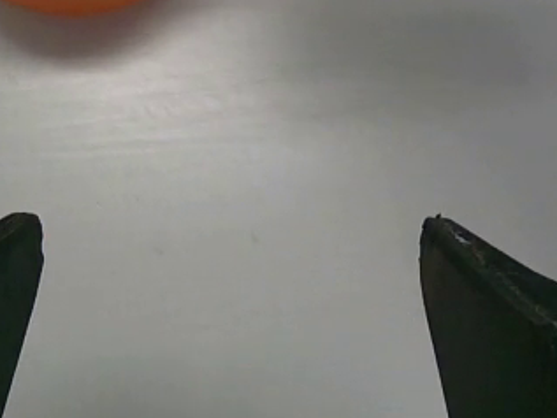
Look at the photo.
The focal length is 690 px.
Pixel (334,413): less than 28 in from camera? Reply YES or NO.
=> YES.
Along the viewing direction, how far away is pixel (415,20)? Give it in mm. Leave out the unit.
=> 409
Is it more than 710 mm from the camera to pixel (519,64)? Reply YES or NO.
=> NO.
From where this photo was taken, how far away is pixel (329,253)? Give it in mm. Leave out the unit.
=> 397
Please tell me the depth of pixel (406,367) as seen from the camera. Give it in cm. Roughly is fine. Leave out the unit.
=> 40
